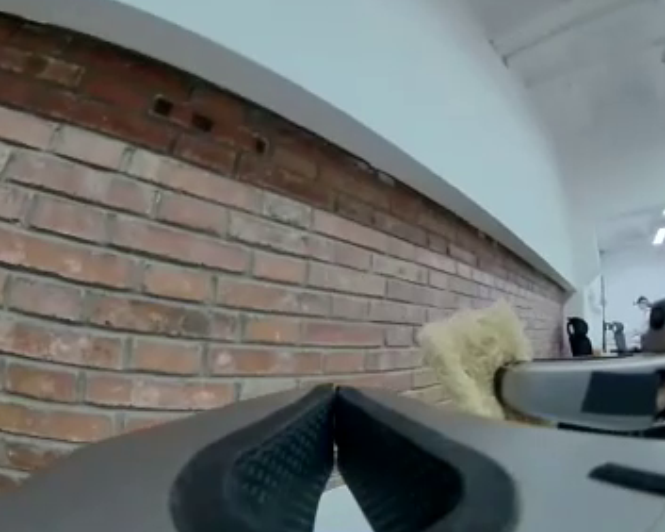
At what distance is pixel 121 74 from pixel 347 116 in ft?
1.407

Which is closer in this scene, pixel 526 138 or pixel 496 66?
pixel 496 66

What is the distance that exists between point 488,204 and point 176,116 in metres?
0.941

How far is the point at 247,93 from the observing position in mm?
461

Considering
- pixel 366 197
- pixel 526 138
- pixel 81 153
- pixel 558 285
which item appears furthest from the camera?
pixel 558 285

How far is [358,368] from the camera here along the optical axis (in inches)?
25.45

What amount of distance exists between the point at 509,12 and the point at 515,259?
1853mm

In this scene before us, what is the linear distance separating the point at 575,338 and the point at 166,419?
2927mm

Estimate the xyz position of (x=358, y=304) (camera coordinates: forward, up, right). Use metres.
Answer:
(0.665, -0.091, 0.062)

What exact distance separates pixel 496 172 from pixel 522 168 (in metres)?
0.498

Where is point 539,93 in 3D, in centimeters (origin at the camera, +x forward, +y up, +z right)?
(214.9, 166.2, 204.7)

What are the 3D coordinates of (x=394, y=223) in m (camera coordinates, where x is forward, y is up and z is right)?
(0.777, 0.118, 0.174)

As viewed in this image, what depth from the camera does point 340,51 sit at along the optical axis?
0.513m

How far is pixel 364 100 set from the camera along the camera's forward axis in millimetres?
540

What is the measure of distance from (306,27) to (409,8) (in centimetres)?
62.7

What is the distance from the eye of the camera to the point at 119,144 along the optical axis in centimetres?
37.6

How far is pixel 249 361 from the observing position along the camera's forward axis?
1.603 feet

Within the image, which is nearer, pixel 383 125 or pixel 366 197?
pixel 383 125

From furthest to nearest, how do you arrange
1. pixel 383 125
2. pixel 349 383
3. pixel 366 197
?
pixel 366 197
pixel 349 383
pixel 383 125

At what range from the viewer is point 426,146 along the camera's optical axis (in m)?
0.672

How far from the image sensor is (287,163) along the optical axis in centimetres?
57.4

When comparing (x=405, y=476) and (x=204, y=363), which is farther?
(x=204, y=363)

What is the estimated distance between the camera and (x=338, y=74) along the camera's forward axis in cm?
50.1
